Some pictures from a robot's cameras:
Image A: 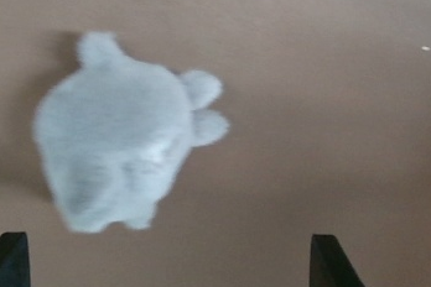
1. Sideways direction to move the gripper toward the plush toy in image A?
left
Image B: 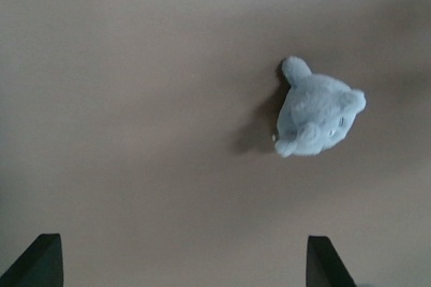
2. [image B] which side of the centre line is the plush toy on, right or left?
right
